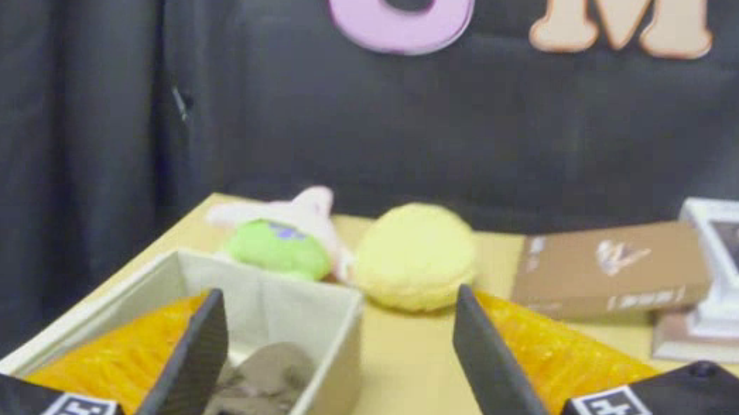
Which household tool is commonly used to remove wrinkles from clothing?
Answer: An iron
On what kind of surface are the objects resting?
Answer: The objects are resting on a light tan, wood-coloured tabletop.
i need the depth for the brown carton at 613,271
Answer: The brown carton at 613,271 sits about 21.3 in away.
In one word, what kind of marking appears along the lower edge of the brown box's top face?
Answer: Lettering
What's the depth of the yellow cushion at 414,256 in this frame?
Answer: Roughly 21.9 in from the viewpoint.
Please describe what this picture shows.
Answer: Two gripper fingers with orange pads extend over a table holding an open pale box, soft toys, a round yellow plush object and a brown box, with a dark curtain behind.
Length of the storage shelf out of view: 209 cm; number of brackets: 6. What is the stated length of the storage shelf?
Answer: 209 cm
